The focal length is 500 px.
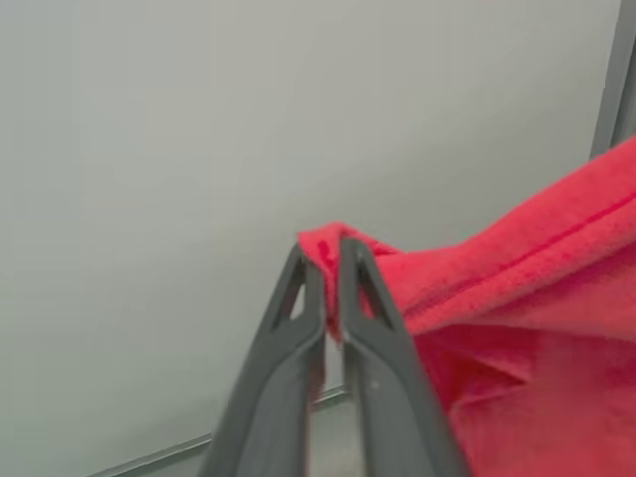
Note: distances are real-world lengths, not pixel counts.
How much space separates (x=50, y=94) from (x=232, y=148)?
119mm

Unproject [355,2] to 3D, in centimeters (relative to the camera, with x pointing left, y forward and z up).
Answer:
(-2.4, 32.3, 15.5)

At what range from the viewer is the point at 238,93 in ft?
1.127

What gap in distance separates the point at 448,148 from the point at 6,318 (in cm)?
38.3

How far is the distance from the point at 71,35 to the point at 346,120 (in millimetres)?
187

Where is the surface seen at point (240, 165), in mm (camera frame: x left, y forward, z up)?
(58, 377, 54)

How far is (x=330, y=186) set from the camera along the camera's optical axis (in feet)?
1.320

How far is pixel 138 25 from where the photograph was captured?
303mm

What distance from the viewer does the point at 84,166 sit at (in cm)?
34.8

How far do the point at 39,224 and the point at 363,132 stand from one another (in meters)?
0.245

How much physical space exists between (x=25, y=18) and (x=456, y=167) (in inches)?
12.82

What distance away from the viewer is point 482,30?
358mm

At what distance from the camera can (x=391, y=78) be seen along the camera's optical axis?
36.3 cm

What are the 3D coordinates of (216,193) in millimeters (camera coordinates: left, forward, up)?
(77, 386, 34)

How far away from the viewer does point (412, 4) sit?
0.332 meters

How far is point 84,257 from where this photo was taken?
392mm

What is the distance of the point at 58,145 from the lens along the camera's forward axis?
0.335 m

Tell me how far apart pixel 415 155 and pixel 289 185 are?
10.7 cm
